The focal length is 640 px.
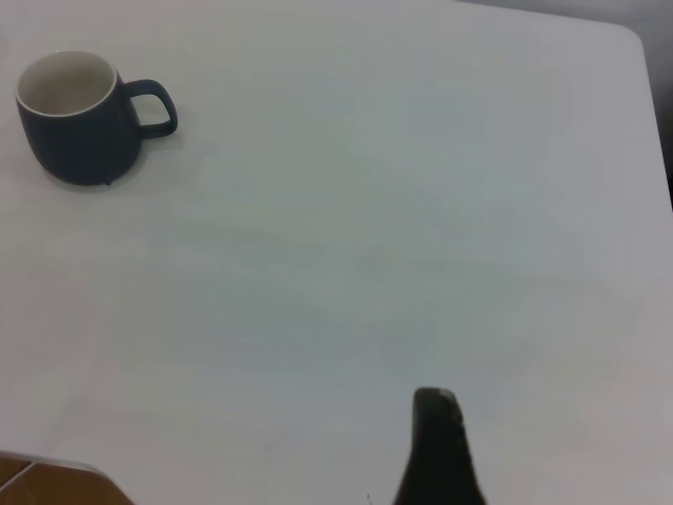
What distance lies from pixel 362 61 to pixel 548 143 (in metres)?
0.203

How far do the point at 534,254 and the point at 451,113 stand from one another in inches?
6.67

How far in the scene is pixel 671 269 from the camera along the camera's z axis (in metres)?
0.543

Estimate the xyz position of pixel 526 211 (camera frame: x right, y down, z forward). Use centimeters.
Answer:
(17.3, -4.1, 56.8)

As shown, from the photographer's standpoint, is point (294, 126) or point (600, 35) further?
point (600, 35)

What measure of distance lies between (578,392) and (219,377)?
0.883 ft

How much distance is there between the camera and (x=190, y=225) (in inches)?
21.55

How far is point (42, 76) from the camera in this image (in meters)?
0.532

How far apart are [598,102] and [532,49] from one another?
0.299ft

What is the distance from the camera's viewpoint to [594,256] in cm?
54.7

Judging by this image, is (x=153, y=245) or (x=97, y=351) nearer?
(x=97, y=351)

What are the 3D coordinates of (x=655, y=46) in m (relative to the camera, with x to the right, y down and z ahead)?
(0.370, -0.241, 0.734)

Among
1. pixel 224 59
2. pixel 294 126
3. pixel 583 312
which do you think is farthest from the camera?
pixel 224 59

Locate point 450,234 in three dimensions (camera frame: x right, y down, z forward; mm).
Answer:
(104, -21, 553)

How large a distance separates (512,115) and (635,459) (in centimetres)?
33.2

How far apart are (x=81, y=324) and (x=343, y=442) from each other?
22.0 centimetres

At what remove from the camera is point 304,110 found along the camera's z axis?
62.1 centimetres

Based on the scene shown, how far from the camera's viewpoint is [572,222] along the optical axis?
56.4 cm

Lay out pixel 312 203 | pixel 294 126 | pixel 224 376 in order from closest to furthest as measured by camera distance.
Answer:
1. pixel 224 376
2. pixel 312 203
3. pixel 294 126

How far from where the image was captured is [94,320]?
1.635 feet

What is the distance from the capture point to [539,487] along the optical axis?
0.446 metres

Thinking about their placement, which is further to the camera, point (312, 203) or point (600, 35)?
point (600, 35)

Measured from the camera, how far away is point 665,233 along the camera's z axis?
0.562 meters
